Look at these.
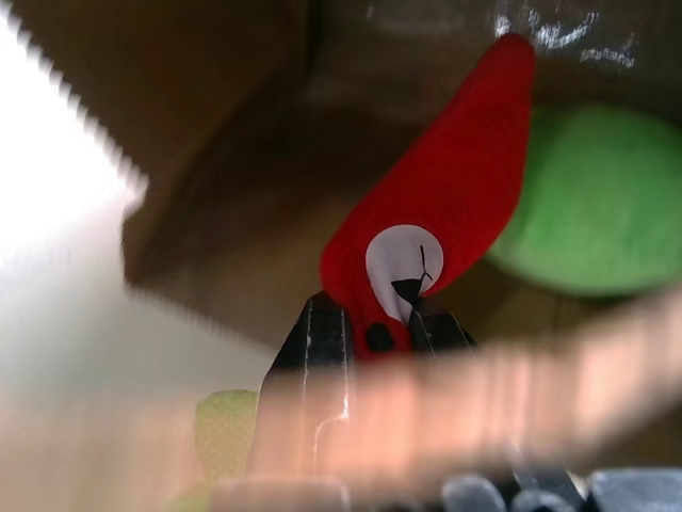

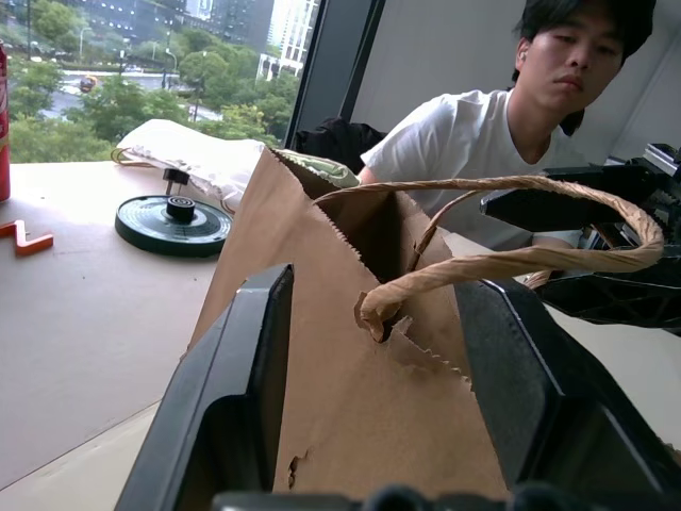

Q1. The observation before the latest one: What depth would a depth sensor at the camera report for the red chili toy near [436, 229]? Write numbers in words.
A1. Nine centimetres.

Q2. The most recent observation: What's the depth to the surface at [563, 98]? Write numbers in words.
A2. Seventy-three centimetres.

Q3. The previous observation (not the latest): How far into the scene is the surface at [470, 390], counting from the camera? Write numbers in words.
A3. Seven centimetres.

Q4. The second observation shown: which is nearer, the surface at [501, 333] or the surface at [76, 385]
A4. The surface at [501, 333].

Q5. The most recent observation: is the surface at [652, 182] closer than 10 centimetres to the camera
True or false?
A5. False.

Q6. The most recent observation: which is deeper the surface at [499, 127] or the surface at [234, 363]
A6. The surface at [499, 127].

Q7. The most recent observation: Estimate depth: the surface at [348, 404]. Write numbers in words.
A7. Twelve centimetres.

